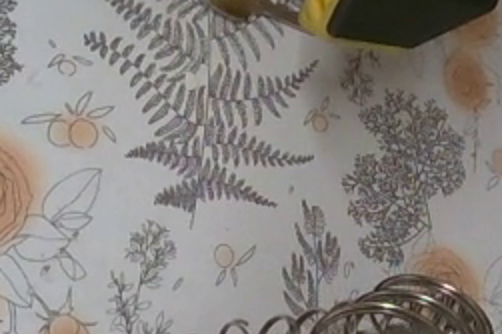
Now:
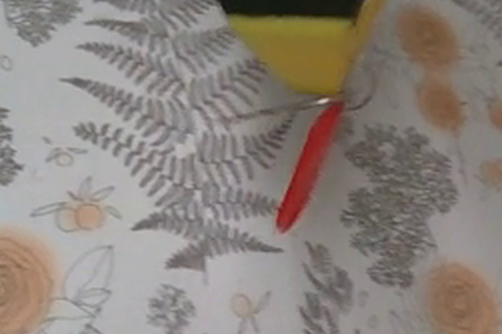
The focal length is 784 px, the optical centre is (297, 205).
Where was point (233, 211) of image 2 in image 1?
[233, 154]
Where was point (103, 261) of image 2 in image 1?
[89, 183]
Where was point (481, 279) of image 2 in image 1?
[470, 269]
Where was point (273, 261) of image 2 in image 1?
[264, 214]
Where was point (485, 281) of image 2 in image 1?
[473, 272]
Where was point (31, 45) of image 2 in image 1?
out of view
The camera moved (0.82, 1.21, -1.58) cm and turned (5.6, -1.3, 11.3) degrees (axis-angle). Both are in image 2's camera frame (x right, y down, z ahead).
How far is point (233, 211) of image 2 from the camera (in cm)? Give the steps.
Same point in image 1: (233, 154)
Lens distortion: small
With the camera's turn undone = (233, 154) rotated by (-5.6, 1.3, -11.3) degrees = (250, 242)
Shift in y = 242 - 211 = 31 px
Pixels from centre = 242 - 205 = 37 px
Depth = (focal length * move down - pixels from centre * move ahead) / shift = (784 * 1.21 - 37 * (-1.58)) / 31 = (948.64 - (-58.46)) / 31 = 1007.1 / 31 = 32.5 cm
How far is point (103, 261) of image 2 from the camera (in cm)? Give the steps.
Same point in image 1: (89, 183)
Lens distortion: small
With the camera's turn undone = (89, 183) rotated by (-5.6, 1.3, -11.3) degrees = (114, 299)
Shift in y = 299 - 261 = 38 px
Pixels from centre = 299 - 205 = 94 px
Depth = (focal length * move down - pixels from centre * move ahead) / shift = (784 * 1.21 - 94 * (-1.58)) / 38 = (948.64 - (-148.52)) / 38 = 1097.16 / 38 = 28.9 cm
